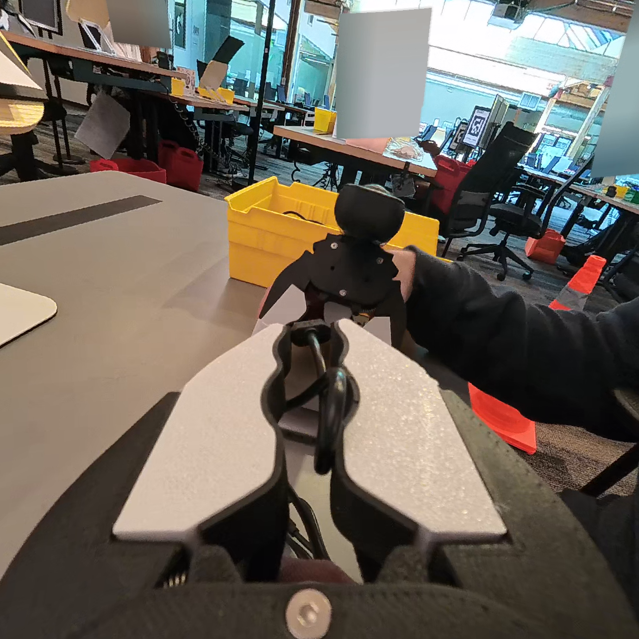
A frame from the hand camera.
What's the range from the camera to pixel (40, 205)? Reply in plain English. Maybe 0.58 m.
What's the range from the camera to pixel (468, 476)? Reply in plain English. Maybe 0.07 m.
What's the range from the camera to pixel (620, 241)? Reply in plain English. Maybe 3.66 m.
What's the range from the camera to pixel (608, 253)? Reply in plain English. Maybe 3.71 m.
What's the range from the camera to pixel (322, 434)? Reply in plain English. Maybe 0.09 m.
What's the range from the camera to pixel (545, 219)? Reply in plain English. Maybe 3.26 m.
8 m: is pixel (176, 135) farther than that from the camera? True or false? false
